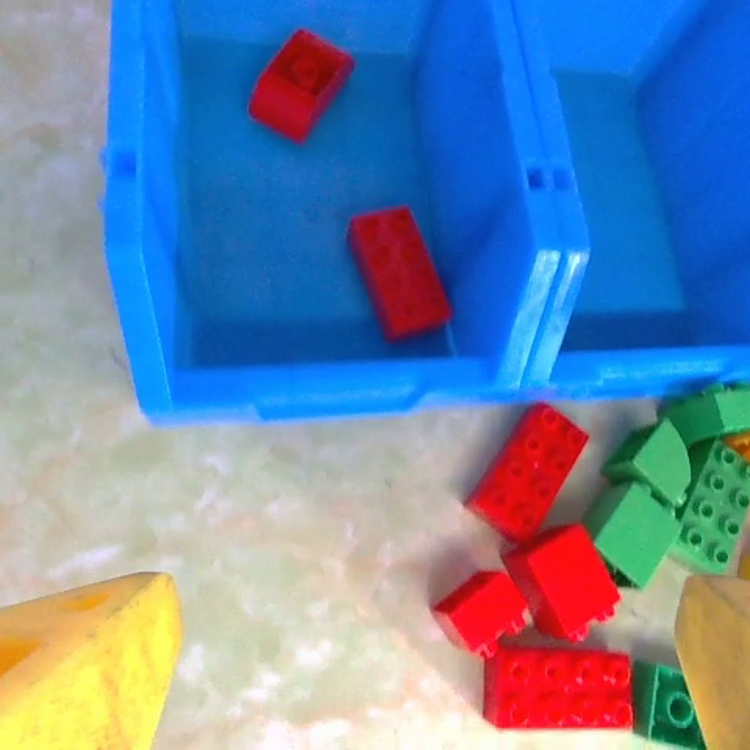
Say whether the green lego near (650, 457) is left of the gripper.

No

How much do the fingers need to go left or right to get in line with the green brick near (633, 532) in millimetres? Digits only. Use signs: + is right.

95

I need the approach-axis distance from the fingertips to the green brick near (633, 532). Use millimetres. Digits only.

145

depth from camera for the green lego near (650, 457)
Use millimetres. Digits only.

298

